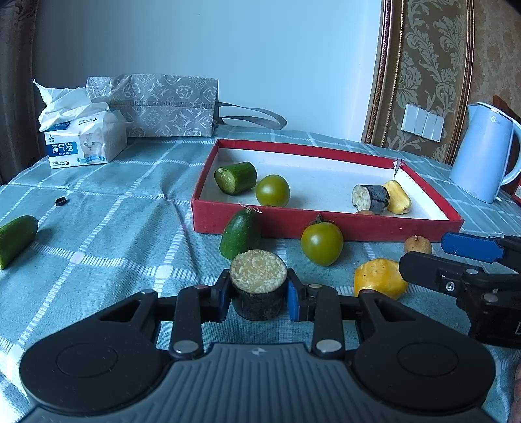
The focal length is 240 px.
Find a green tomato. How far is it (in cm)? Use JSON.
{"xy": [273, 190], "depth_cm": 24.1}
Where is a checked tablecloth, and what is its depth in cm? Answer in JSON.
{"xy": [107, 228], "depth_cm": 20.7}
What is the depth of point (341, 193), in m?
0.313
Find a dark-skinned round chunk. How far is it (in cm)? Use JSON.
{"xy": [258, 286], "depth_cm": 12.7}
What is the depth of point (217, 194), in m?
0.271
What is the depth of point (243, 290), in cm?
12.5
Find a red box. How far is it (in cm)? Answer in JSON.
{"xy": [358, 231], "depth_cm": 21.8}
